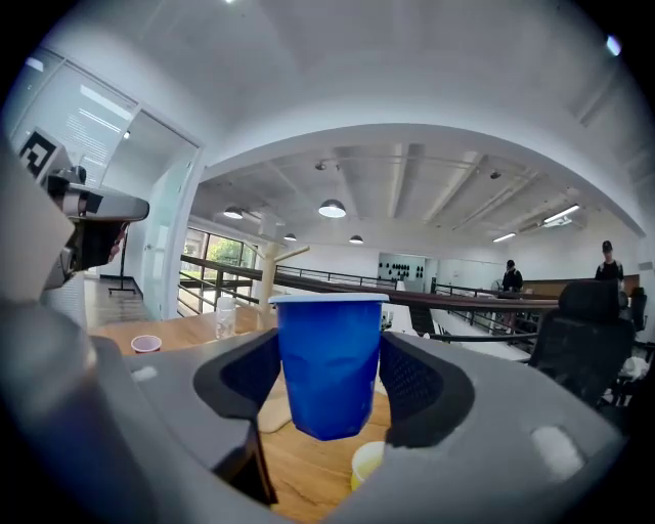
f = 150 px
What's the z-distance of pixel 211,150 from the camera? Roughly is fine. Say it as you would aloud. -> one hundred forty-six centimetres
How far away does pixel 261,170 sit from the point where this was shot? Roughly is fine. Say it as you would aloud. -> three hundred fifty-one centimetres
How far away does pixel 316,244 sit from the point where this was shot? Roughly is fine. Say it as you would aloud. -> seven hundred twenty-seven centimetres
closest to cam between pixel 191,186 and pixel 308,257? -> pixel 191,186
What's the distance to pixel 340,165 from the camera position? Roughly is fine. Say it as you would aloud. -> three hundred thirty-seven centimetres
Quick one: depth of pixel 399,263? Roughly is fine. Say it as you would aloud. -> seven hundred five centimetres
